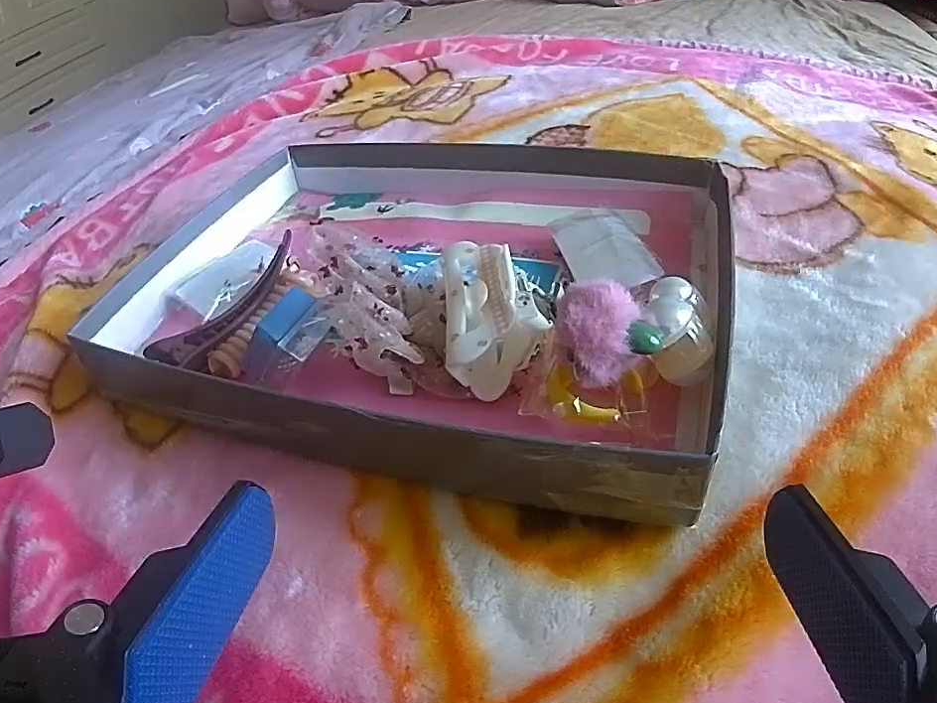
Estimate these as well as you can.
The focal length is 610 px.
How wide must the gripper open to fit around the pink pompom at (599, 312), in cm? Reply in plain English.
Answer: From the image, the width of the pink pompom at (599, 312) is estimated at 2.6 cm.
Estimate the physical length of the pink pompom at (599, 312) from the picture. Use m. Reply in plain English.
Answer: In real life, the pink pompom at (599, 312) is about 0.038 m long.
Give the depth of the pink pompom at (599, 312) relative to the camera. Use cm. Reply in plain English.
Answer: The pink pompom at (599, 312) lies at roughly 21.2 cm from the camera.
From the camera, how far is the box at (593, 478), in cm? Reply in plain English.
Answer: The z-distance from the camera to the box at (593, 478) is 19.0 cm.
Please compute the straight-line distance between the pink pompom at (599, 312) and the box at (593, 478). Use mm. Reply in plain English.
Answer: The pink pompom at (599, 312) and the box at (593, 478) sit about 58 mm from each other.
